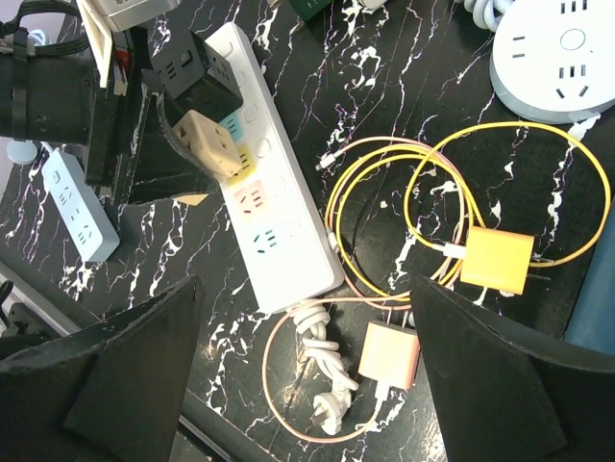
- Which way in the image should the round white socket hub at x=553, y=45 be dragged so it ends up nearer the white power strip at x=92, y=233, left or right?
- Left.
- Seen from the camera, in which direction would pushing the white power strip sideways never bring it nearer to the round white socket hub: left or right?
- Left.
